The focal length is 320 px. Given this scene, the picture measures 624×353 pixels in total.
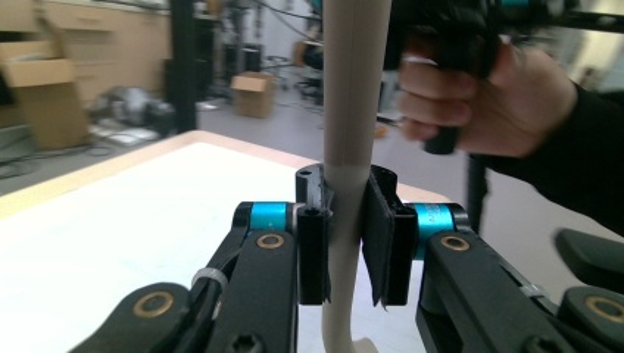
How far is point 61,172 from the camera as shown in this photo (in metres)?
1.683

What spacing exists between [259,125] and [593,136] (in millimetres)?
2689

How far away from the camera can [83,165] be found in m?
1.788

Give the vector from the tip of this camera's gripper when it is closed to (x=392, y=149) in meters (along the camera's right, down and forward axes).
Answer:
(0.653, -0.234, 2.539)

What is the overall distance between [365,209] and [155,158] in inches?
21.79

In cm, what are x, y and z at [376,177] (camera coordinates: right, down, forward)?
(1.9, 0.0, 9.6)

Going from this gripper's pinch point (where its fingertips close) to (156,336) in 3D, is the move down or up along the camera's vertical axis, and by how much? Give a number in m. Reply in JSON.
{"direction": "down", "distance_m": 0.017}

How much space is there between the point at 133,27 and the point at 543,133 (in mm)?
3185

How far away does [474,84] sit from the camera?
0.629ft

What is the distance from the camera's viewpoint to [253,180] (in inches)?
21.01

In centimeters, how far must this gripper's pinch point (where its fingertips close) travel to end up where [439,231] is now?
4.4

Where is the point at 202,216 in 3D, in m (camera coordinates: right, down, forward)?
(-0.145, 0.053, 0.421)

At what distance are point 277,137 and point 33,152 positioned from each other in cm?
153.4

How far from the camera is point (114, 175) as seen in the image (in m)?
0.487

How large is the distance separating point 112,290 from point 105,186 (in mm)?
217

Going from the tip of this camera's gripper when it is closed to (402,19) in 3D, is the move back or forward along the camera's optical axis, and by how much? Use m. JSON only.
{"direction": "forward", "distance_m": 0.064}

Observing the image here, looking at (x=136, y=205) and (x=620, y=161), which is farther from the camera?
(x=136, y=205)

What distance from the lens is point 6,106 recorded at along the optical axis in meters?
2.028

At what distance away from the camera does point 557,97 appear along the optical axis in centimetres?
20.2

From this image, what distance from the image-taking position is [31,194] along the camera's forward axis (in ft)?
1.368

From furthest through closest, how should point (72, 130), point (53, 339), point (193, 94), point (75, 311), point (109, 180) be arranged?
point (72, 130)
point (193, 94)
point (109, 180)
point (75, 311)
point (53, 339)

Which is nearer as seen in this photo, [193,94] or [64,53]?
[193,94]

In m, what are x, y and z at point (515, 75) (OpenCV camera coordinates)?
(0.124, -0.061, 0.193)

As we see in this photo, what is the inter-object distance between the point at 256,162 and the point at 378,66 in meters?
0.539

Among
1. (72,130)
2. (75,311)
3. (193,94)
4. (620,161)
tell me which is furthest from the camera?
(72,130)

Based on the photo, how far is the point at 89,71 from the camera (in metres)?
2.401

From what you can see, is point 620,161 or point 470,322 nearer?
point 470,322
